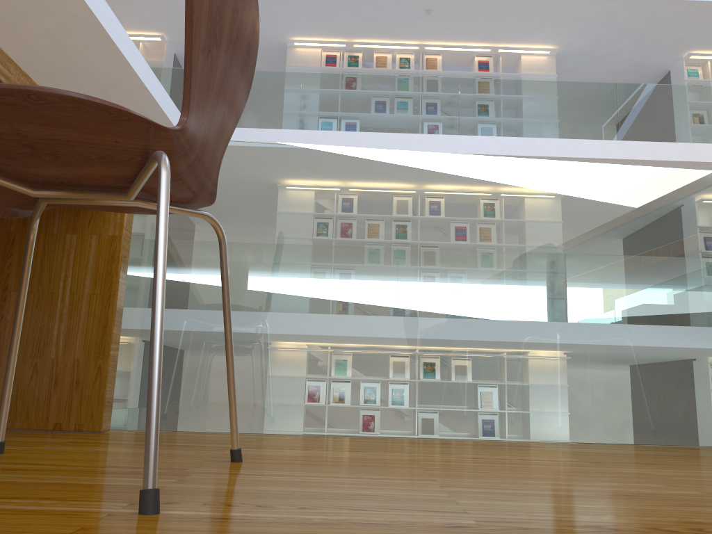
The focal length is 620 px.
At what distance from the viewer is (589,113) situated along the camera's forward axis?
23.2 ft

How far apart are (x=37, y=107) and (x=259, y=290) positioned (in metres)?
0.99

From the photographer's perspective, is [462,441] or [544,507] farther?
[462,441]

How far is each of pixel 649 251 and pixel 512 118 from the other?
5.68m

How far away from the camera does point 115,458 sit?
3.00ft

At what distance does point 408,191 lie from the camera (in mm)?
1676

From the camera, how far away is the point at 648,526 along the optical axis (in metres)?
0.54

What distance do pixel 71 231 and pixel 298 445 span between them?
29.6 inches

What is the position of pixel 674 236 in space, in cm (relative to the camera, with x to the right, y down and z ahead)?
(89, -9, 172)

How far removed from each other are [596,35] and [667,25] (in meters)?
0.83

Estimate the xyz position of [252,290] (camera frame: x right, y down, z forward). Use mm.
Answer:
(-266, 62, 1586)

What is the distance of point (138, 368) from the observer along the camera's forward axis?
60.0 inches

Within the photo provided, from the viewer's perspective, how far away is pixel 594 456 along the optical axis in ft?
4.00

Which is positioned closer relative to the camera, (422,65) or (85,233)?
(85,233)

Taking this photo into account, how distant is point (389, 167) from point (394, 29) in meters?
6.95

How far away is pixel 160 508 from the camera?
0.55m

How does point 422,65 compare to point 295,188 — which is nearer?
point 295,188

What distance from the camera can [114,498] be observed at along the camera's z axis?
0.59 metres

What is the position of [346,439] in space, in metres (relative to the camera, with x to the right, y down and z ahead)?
(-0.02, 0.40, 1.44)

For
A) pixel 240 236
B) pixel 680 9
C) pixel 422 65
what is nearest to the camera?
pixel 240 236

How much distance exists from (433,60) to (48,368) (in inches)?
308

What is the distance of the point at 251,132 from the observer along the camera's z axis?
688cm

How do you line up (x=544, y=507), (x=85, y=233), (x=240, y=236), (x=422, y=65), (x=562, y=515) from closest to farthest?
(x=562, y=515) → (x=544, y=507) → (x=85, y=233) → (x=240, y=236) → (x=422, y=65)
